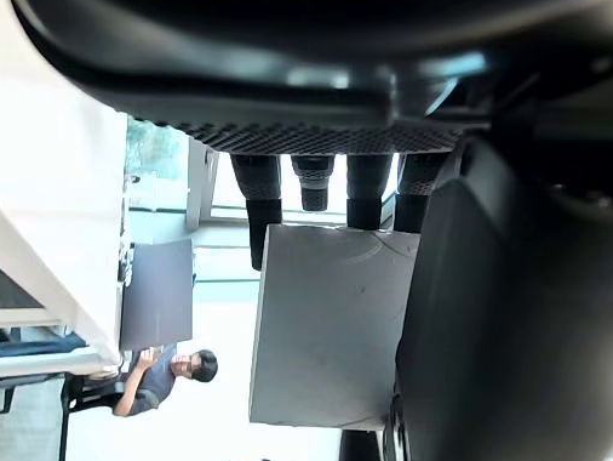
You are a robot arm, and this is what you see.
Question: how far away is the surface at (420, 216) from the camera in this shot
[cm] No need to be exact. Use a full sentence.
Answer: The surface at (420, 216) has a depth from the camera of 12 cm.

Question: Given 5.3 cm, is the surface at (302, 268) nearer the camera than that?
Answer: no

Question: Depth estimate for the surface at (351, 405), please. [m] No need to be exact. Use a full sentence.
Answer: The surface at (351, 405) has a depth from the camera of 0.10 m.

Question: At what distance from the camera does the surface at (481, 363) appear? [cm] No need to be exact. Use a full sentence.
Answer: Relative to the camera, the surface at (481, 363) sits at a depth of 5 cm.

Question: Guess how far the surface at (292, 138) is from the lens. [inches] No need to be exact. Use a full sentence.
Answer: The distance between the lens and the surface at (292, 138) is 3 in.

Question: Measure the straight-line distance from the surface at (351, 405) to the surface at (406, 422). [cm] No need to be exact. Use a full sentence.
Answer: The surface at (406, 422) lies at a distance from the surface at (351, 405) of about 4 cm.

